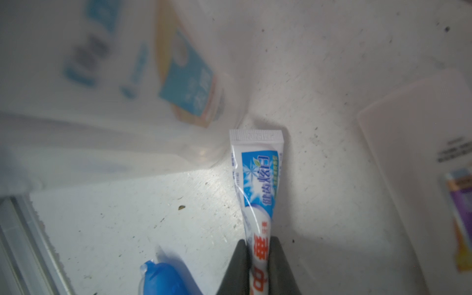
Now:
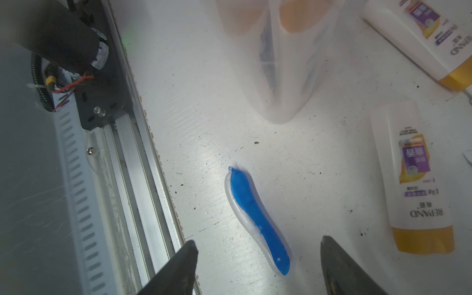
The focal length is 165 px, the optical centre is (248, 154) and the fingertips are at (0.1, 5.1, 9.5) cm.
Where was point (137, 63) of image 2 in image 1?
out of view
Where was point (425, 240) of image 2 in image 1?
out of view
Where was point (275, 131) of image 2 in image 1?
[206, 180]
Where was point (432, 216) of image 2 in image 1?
out of view
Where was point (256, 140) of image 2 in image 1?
[180, 202]
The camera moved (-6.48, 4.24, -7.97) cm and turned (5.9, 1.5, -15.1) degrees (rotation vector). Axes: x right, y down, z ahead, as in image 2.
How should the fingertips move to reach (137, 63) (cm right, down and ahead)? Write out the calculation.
Same point in image 1: out of view, so can't triangulate
Estimated depth ~ 23.1 cm
Right of the camera ~ -15.6 cm
Down from the camera ~ -12.0 cm
Offset = (right, down, depth) - fingertips = (-15.6, -12.0, 23.1) - (0.1, 5.1, 9.5) = (-15.7, -17.1, 13.6) cm
Is that point where the fingertips would close? no
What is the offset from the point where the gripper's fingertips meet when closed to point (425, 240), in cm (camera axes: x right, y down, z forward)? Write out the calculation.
Same point in image 1: out of view, so can't triangulate
Estimated depth ~ 12.6 cm
Right of the camera ~ 13.6 cm
Down from the camera ~ 6.2 cm
Offset = (right, down, depth) - fingertips = (13.6, 6.2, 12.6) - (0.1, 5.1, 9.5) = (13.5, 1.1, 3.1) cm
Is that point where the fingertips would close? no
